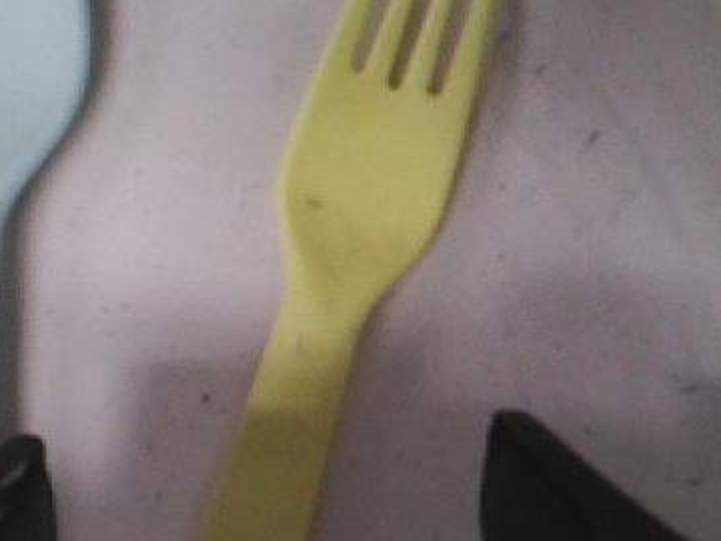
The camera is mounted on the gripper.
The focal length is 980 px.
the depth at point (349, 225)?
Point (349, 225) is at a depth of 14.4 centimetres.
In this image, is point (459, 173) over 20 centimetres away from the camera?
Nope.
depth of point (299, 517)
The estimated depth of point (299, 517) from the camera is 13.9 centimetres.
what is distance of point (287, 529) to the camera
The depth of point (287, 529) is 13.9 centimetres.
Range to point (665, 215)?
Seen from the camera, point (665, 215) lies at a depth of 15.6 centimetres.
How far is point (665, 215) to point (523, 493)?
The segment joining point (665, 215) and point (523, 493) has a length of 7.0 centimetres.
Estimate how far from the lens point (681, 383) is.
Point (681, 383) appears at a camera distance of 15.5 centimetres.
